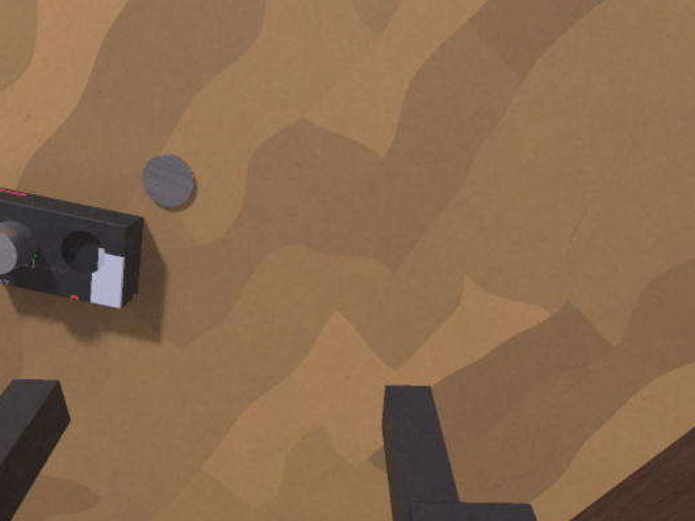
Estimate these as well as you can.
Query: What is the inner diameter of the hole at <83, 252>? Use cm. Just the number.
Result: 1.9
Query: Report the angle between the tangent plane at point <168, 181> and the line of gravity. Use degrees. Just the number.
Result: 90
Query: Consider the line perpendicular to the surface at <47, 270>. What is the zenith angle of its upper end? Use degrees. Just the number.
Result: 0
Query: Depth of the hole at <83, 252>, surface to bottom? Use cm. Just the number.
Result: 0.5
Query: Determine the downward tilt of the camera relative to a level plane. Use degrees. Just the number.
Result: 73
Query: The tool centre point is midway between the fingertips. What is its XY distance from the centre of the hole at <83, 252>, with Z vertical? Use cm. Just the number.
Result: 8.8
